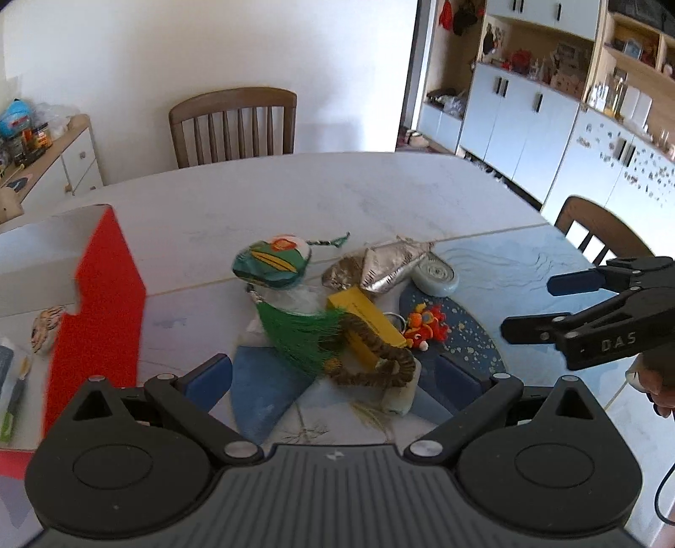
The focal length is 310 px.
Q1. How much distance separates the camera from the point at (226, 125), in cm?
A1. Approximately 98.7 cm.

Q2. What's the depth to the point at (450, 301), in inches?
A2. Approximately 12.5 in.

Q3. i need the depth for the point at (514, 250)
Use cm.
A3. Approximately 39.7 cm.

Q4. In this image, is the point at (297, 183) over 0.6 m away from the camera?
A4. No.

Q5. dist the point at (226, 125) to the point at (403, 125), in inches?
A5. Approximately 95.6 in.

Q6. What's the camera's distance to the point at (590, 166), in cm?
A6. Approximately 135.7 cm.

